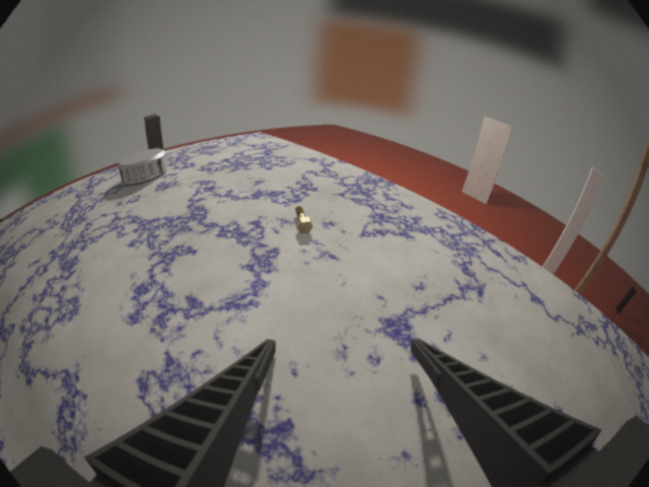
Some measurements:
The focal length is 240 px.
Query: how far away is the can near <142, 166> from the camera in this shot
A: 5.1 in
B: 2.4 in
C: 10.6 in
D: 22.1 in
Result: C
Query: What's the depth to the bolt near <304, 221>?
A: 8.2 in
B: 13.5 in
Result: A
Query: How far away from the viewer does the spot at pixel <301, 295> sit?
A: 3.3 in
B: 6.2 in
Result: B
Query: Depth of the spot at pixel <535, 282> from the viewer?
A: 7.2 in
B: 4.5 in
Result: A
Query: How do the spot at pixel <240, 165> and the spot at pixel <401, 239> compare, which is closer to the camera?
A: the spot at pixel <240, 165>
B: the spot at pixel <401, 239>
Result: B
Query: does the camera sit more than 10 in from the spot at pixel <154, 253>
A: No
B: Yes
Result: A
